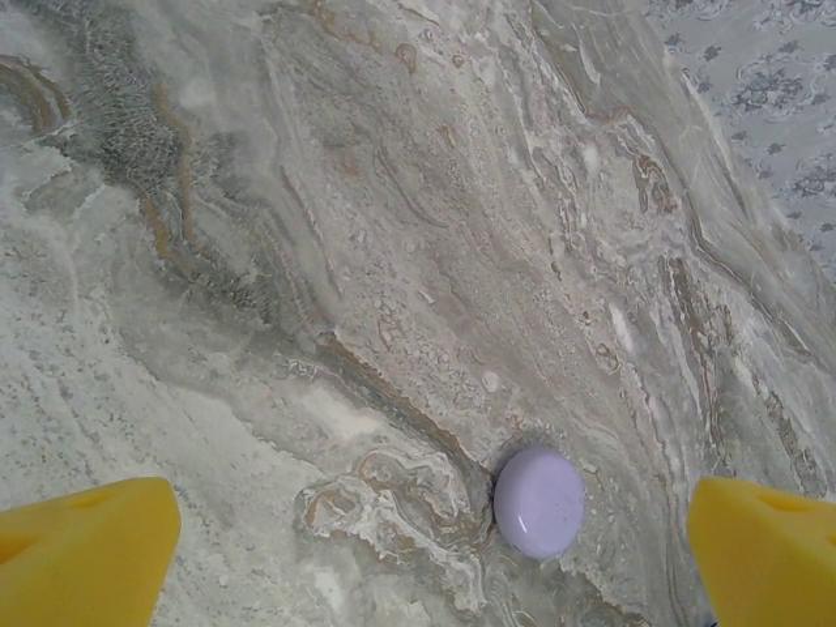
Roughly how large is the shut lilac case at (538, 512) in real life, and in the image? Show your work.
True size ≈ 4.9 cm
Opposite edges: (538, 447), (538, 558)
Size in pixels = 558 − 447 = 111 px
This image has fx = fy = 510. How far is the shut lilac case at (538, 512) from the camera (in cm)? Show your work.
Depth = focal length × true size / size in pixels = 510 × 4.9 / 111 = 22.5 cm
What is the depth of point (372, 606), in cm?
20.0
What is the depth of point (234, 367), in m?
0.186
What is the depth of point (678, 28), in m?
0.436
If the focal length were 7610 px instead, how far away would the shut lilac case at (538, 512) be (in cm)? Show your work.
Depth = focal length × true size / size in pixels = 7610 × 4.9 / 111 = 335.9 cm
